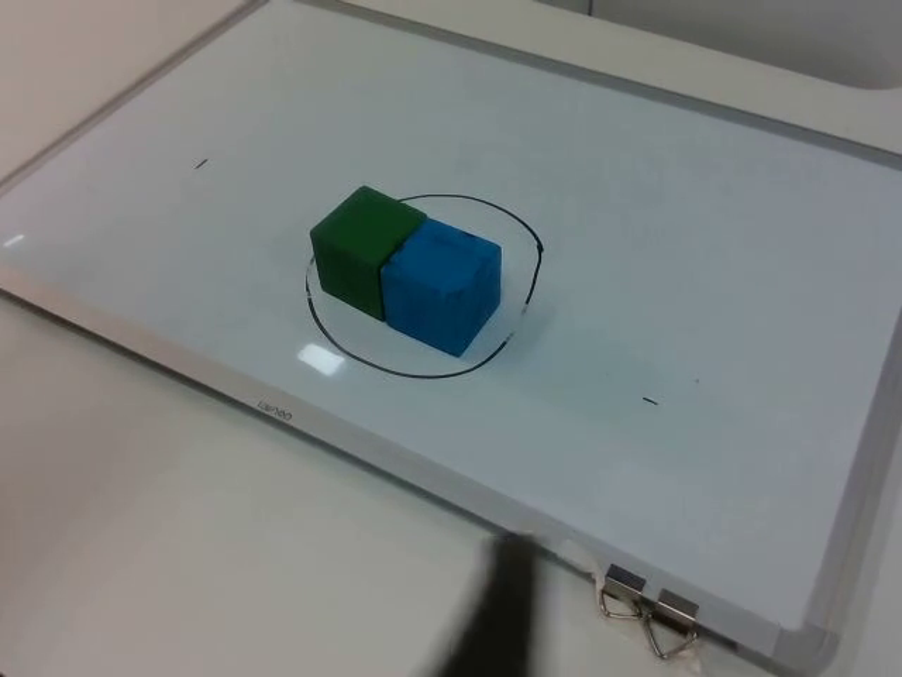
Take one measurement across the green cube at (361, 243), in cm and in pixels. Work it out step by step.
Physical span ≈ 6.4 cm
Edge pixels: (337, 296), (384, 197)
Apparent span = √((384 - 337)² + (296 - 197)²) = 110 px
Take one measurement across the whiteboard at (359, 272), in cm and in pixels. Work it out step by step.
Physical span ≈ 55.7 cm
Edge pixels: (28, 176), (864, 420)
Apparent span = √((864 - 28)² + (420 - 176)²) = 871 px
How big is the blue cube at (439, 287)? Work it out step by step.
Physical span ≈ 6.6 cm
Edge pixels: (416, 339), (465, 232)
Apparent span = √((465 - 416)² + (339 - 232)²) = 118 px
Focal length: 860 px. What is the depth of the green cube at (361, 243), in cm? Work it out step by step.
Depth = focal length · physical span / apparent span = 860 · 6.4 / 110 = 50.0 cm
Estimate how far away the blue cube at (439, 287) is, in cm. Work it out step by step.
Depth = focal length · physical span / apparent span = 860 · 6.6 / 118 = 48.1 cm
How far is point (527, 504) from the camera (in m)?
0.43
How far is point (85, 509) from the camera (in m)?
0.43
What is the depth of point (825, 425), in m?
0.45
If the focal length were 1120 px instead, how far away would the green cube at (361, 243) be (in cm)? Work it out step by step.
Depth = focal length · physical span / apparent span = 1120 · 6.4 / 110 = 65.2 cm
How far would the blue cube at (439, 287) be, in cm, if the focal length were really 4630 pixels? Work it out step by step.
Depth = focal length · physical span / apparent span = 4630 · 6.6 / 118 = 259.0 cm
